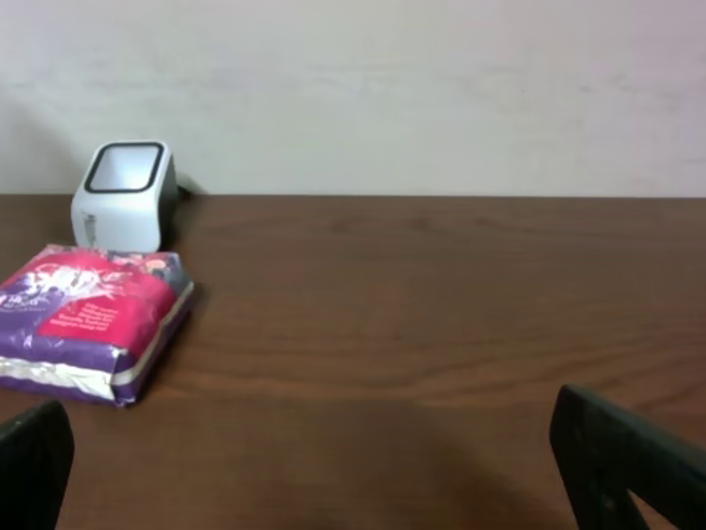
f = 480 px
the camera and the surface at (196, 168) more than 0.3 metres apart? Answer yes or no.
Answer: Yes
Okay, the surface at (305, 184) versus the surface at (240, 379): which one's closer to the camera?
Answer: The surface at (240, 379) is closer to the camera.
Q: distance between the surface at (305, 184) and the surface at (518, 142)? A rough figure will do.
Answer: 0.26 metres or so.
